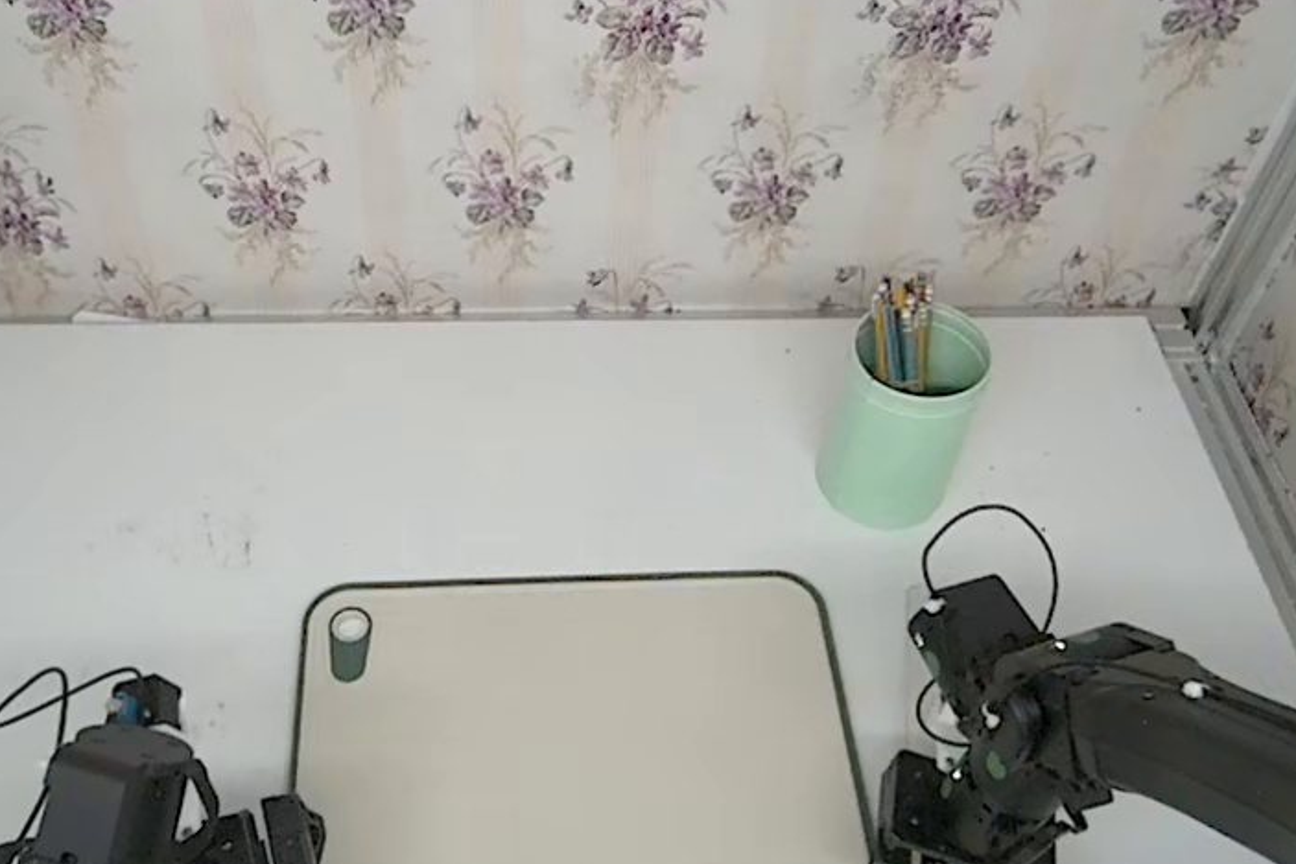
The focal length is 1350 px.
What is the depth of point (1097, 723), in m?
0.64
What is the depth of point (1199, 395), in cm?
121.4
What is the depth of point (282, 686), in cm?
98.6
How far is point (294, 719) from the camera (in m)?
0.97
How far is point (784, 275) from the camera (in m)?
1.25
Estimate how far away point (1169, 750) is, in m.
0.60
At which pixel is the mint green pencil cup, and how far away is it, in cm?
(895, 443), 102.8 cm
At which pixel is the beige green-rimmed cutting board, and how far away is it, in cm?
(557, 758), 94.5 cm
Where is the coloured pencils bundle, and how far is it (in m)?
(900, 312), 0.994 m
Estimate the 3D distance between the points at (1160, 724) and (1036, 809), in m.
0.17
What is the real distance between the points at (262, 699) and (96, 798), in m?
0.36
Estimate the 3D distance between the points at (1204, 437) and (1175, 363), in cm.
9.5
